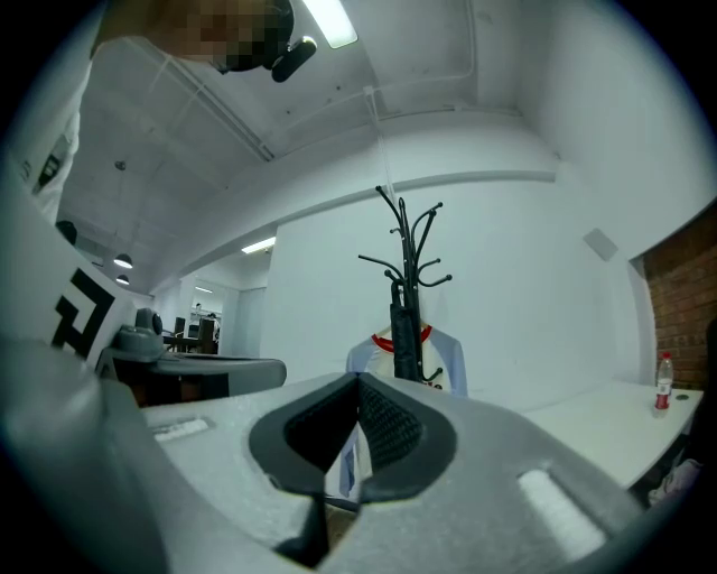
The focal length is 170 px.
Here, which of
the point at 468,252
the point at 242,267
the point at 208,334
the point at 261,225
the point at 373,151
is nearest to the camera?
the point at 468,252

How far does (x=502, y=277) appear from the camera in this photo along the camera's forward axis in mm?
744

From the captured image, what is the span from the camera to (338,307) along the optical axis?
1025 millimetres

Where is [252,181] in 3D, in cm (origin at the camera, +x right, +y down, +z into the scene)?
(-161.7, -157.9, 207.8)

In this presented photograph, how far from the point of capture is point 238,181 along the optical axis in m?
2.375

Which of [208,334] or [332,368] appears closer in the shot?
[332,368]

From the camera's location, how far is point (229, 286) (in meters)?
4.143

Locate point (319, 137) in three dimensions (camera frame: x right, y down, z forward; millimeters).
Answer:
(-510, -1911, 1747)

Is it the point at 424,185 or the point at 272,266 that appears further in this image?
the point at 272,266

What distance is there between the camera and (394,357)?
47.9 centimetres

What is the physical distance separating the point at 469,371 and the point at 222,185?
4523mm

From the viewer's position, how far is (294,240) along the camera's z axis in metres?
1.361

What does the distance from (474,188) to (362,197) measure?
827mm

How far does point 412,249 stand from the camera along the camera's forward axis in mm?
611

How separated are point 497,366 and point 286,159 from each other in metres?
2.941

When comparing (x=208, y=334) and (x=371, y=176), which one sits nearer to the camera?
(x=371, y=176)

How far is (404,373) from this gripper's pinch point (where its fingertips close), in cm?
42.2

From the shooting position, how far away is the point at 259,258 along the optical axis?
4064mm

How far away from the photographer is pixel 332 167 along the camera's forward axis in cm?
145.7

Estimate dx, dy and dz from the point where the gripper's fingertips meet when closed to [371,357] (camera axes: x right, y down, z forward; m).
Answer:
(0.049, 0.202, 0.466)

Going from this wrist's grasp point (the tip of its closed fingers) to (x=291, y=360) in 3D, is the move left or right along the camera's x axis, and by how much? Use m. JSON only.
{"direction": "left", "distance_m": 0.444}

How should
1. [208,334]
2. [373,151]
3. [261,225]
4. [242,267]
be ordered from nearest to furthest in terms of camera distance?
[373,151], [261,225], [208,334], [242,267]

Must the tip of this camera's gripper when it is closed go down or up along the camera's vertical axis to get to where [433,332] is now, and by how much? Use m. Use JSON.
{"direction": "down", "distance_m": 0.129}

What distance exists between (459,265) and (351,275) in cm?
64.2

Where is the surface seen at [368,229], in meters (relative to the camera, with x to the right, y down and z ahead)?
(0.059, -0.386, 1.131)

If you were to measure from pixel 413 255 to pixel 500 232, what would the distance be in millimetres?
695

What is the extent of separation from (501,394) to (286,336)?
130.8cm
